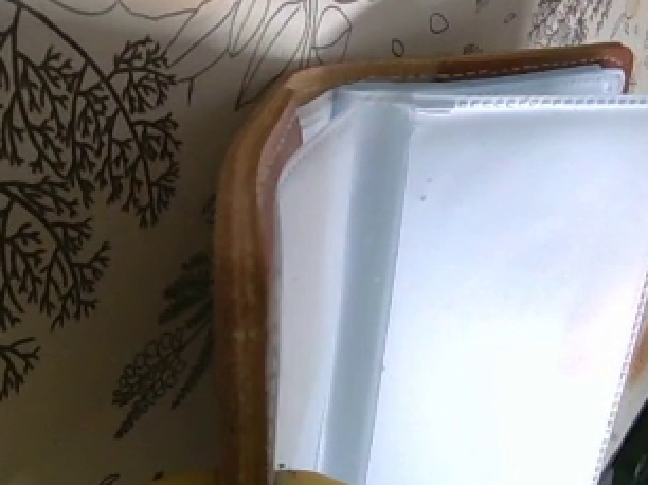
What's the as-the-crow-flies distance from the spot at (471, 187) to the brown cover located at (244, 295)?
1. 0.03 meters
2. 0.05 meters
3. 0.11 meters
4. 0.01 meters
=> 2
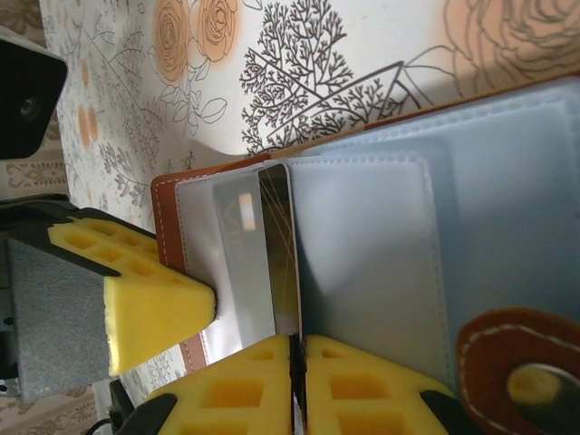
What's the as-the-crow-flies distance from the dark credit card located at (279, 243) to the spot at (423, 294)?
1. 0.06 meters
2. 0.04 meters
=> 2
